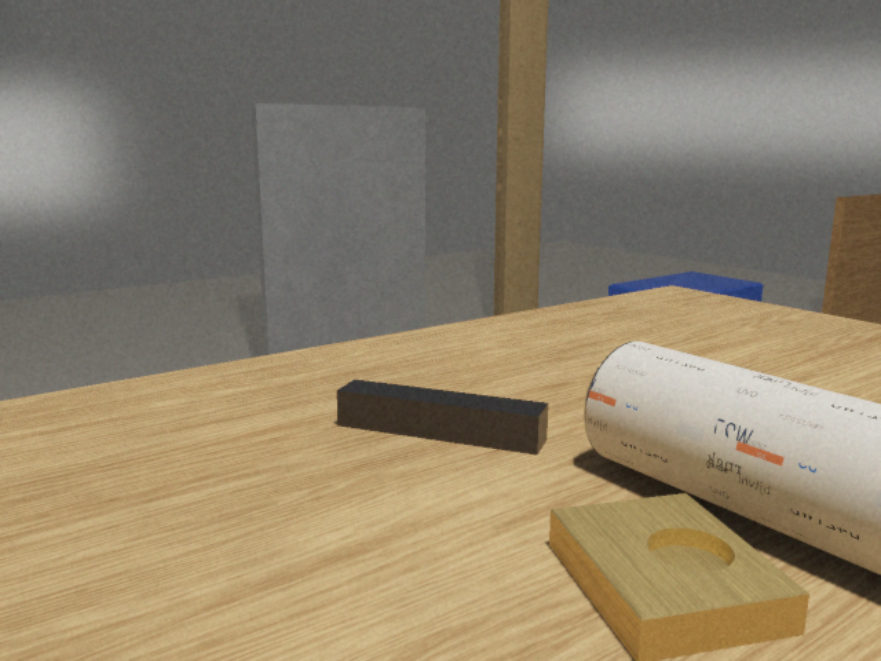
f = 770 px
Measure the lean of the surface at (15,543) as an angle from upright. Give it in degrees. 90°
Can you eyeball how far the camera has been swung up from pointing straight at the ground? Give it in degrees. 76°
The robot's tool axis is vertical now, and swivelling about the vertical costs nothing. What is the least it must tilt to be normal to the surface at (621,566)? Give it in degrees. 0°
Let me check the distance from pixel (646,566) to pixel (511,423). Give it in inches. 4.8 in
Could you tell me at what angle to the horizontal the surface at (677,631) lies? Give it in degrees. 90°
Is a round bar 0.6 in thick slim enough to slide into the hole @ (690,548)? yes
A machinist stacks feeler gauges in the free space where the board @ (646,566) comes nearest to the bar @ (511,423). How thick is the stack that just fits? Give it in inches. 2.9 in
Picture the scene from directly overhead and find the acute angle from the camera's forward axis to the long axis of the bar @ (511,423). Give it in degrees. 70°
